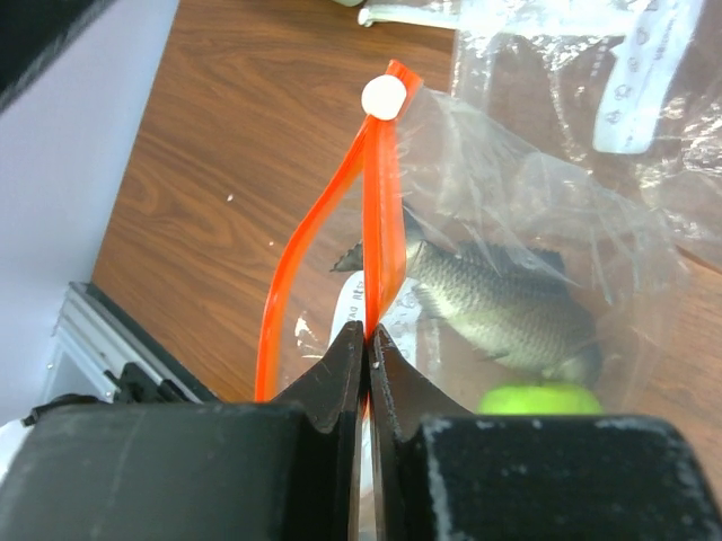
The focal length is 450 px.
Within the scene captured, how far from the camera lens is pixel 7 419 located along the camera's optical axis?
2.295 ft

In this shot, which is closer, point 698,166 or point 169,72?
point 698,166

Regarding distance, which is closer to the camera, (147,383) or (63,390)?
(147,383)

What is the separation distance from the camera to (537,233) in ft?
1.015

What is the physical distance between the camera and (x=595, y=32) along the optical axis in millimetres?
273

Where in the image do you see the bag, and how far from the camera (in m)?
(530, 207), 0.309 m

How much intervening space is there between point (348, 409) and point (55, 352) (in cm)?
79.5

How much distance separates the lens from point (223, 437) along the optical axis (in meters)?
0.032

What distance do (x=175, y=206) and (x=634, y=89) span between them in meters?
0.513

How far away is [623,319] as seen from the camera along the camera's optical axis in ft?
1.013

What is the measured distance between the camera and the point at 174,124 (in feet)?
1.902

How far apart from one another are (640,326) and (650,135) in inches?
5.08

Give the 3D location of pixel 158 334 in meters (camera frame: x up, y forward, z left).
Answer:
(-0.074, 0.580, 0.278)

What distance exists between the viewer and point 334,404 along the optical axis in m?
0.080

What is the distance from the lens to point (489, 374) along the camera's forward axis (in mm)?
298

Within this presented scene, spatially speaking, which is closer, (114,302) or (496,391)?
(496,391)

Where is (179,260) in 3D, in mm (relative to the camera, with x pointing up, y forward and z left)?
(21, 562, 242)

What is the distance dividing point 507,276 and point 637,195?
11.4 cm
